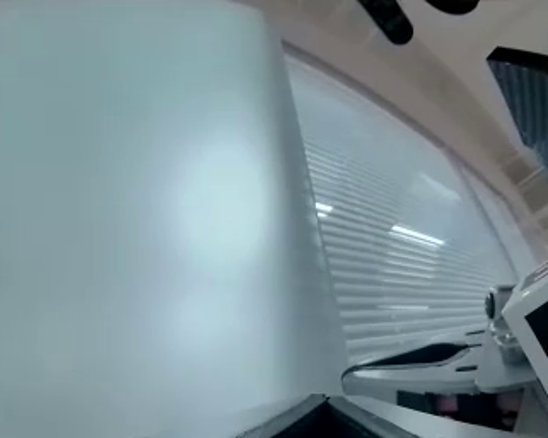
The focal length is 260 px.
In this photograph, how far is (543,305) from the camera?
0.07 metres

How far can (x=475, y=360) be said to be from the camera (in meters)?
0.10

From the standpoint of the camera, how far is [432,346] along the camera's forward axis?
142 millimetres

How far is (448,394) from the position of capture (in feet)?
0.31

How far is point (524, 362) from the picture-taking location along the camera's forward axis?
7.4cm

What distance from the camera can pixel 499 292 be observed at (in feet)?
0.39

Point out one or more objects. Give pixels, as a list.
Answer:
- glass (45, 229)

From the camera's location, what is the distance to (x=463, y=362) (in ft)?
0.35
